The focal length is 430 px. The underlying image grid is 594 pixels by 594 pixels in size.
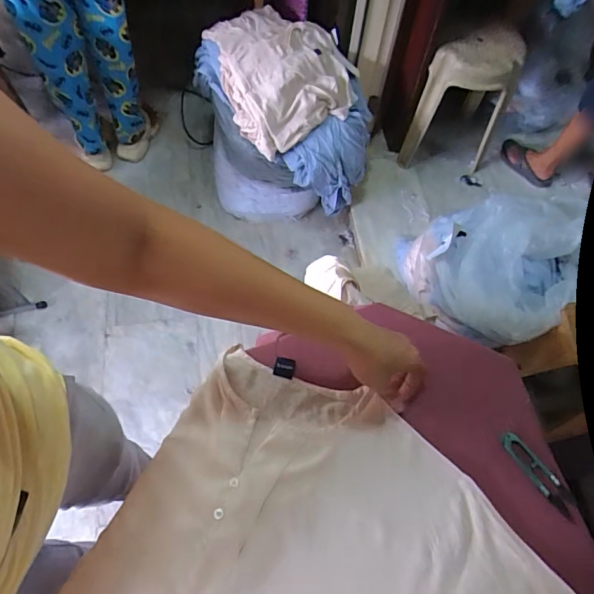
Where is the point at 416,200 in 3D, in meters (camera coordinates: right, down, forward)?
(0.452, -0.364, 1.647)

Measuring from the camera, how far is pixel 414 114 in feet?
5.257

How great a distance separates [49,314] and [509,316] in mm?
1407

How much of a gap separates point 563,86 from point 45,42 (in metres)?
1.814

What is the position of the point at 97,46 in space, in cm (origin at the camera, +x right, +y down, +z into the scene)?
(-62.1, -78.1, 134.5)

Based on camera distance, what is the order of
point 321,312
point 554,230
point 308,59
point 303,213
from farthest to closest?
point 303,213 > point 308,59 > point 554,230 > point 321,312

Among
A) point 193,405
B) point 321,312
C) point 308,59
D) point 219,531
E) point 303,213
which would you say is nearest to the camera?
point 321,312

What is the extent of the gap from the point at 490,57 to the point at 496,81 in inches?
2.90

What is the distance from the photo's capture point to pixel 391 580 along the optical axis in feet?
1.371

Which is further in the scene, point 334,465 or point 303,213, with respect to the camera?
point 303,213

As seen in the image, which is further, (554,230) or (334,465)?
(554,230)

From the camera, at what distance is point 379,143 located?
1766 millimetres

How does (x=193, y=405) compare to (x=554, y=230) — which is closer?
(x=193, y=405)

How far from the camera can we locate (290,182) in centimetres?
146.0

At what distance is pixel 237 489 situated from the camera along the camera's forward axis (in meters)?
0.464

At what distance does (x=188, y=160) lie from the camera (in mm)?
1820

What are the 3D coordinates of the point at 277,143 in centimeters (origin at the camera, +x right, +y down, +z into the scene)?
(-6.0, -45.7, 129.3)

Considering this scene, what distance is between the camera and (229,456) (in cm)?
48.0

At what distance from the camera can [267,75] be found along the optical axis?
129.7cm

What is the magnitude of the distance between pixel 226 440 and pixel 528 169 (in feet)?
5.743

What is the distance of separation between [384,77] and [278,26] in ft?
1.296

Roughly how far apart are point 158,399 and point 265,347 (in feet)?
3.091

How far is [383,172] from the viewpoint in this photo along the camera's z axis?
1780 millimetres
